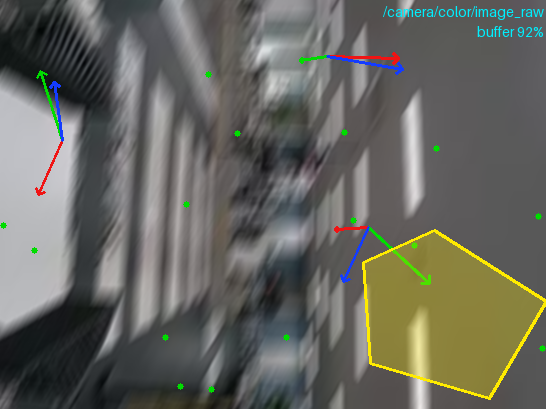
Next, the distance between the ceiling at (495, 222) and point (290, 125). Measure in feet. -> 32.7 ft.
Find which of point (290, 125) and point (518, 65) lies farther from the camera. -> Point (290, 125).
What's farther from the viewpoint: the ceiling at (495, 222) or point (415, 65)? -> Point (415, 65).
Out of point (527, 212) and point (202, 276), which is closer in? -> Point (527, 212).
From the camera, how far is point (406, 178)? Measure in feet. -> 15.1 ft.
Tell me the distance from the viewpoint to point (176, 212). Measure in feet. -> 13.7 ft.
